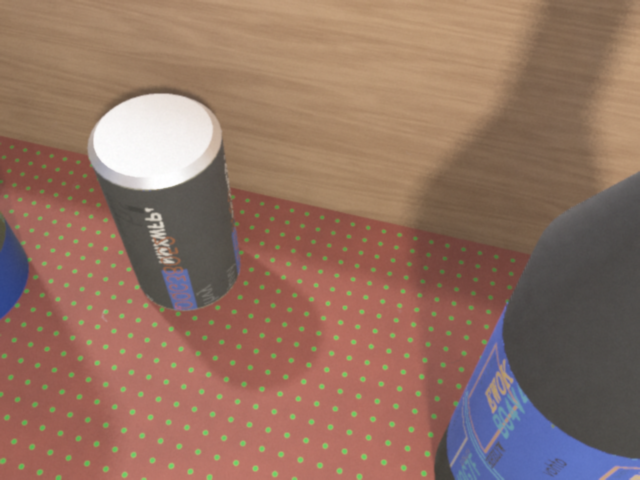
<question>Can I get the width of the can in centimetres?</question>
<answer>The estimated width of the can is 6.4 cm.</answer>
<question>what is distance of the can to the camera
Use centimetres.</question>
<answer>The z-distance from the camera to the can is 31.0 cm.</answer>
